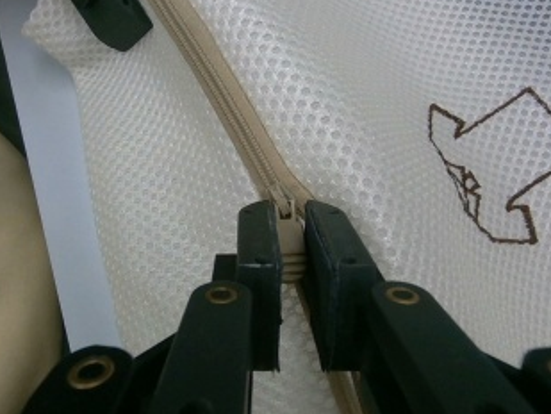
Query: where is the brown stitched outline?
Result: it's on the white mesh fabric, to the right of the zipper.
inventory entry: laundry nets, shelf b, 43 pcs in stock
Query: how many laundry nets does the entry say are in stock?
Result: the entry says 43 pcs are in stock.
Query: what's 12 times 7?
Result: it's 84
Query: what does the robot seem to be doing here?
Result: it looks like it's opening or closing a zipper on a mesh bag or cloth.
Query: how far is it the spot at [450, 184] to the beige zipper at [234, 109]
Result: 9.6 cm
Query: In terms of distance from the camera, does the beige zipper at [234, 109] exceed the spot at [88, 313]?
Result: nope
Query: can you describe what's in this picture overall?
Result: a dark two-fingered gripper is closed around a beige zipper pull on a piece of white mesh fabric. there's a brown stitched outline on the mesh to the right, and another dark piece shows at the top left.
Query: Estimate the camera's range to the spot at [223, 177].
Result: 12.7 cm
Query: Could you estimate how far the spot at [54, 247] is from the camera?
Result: 17.3 cm
